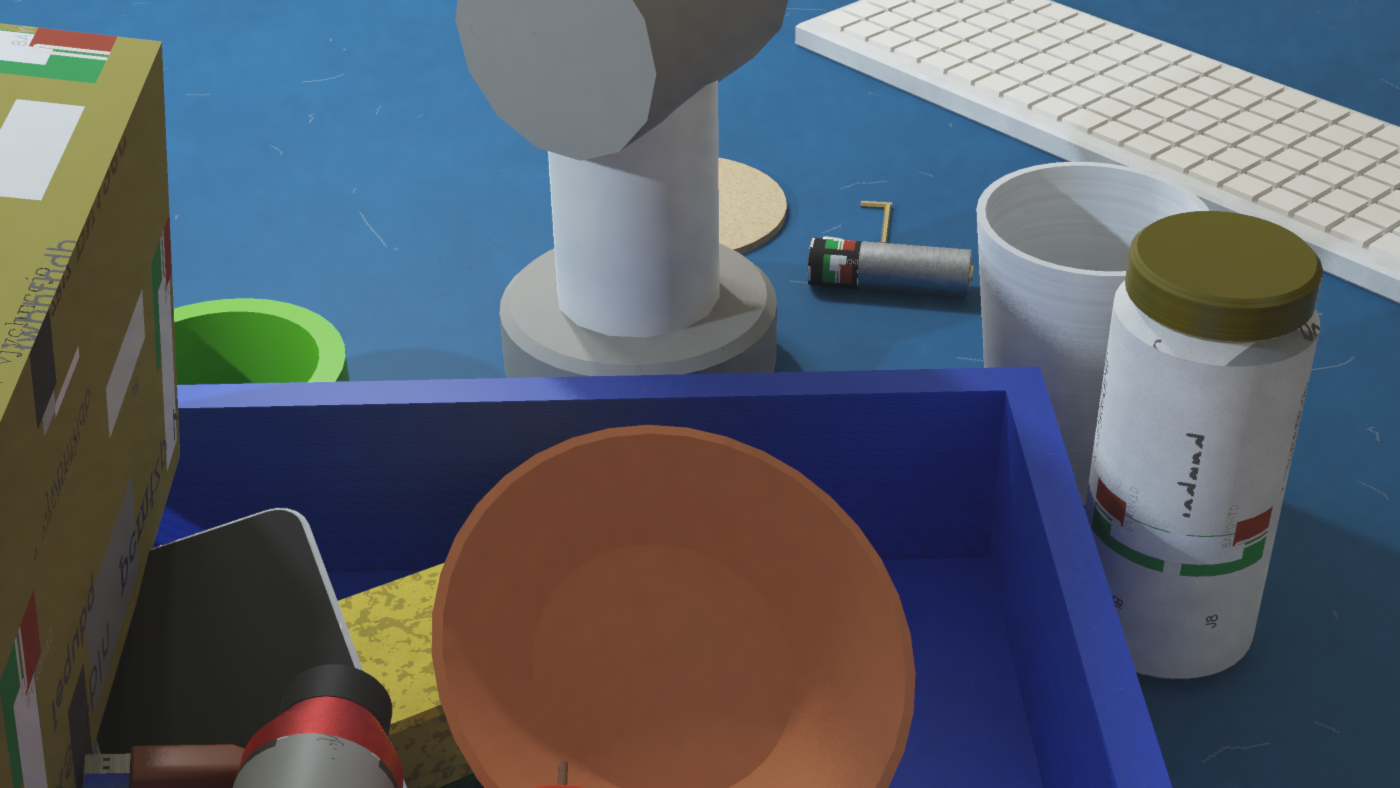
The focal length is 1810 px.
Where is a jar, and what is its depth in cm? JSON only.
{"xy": [1200, 431], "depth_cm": 53.1}
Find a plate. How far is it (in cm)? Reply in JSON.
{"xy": [670, 624], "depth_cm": 53.3}
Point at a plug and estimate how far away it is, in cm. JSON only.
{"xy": [165, 767], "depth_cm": 48.2}
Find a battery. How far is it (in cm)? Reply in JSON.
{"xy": [890, 267], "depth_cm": 78.3}
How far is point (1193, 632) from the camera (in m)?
0.575
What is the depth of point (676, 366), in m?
0.690
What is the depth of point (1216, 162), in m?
0.861
